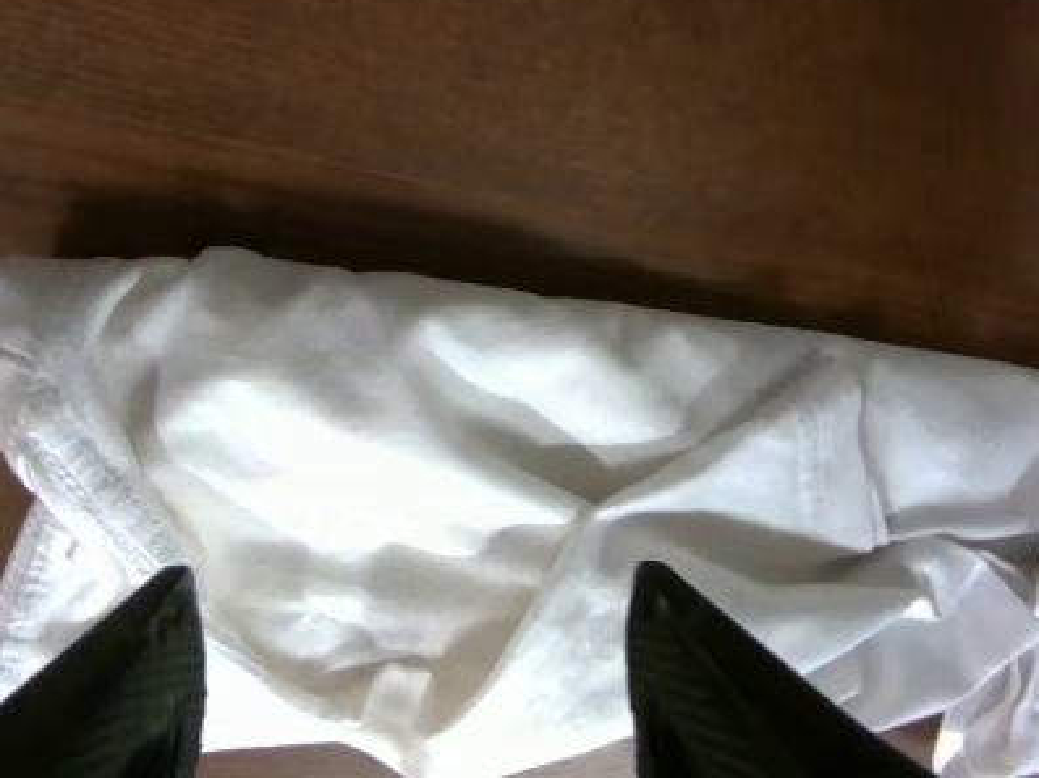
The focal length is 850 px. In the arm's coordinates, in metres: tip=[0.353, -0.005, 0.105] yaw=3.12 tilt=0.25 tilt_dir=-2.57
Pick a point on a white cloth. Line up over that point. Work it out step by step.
White cloth: pixel (409, 449)
Where the gripper would land: (331, 343)
Error right in the picture ~ 0.016 m
Error up in the picture ~ -0.025 m
Picture right, in the arm's axes = (cos(yaw), sin(yaw)) = (cos(3.12), sin(3.12)) = (-1.000, 0.022)
Picture up, in the arm's axes = (-sin(yaw), cos(yaw)) = (-0.022, -1.000)
Move = error right * picture right + error up * picture up = 0.016 * (-1.000, 0.022) + (-0.025) * (-0.022, -1.000) = (-0.015, 0.025) m
Goal = tip + move = (0.353, -0.005) + (-0.015, 0.025) = (0.338, 0.020) m
Length of the move = sqrt((-0.015)**2 + 0.025**2) = 0.029 m
Already lined up (within 0.02 m)? 0.029 >= 0.02, so no
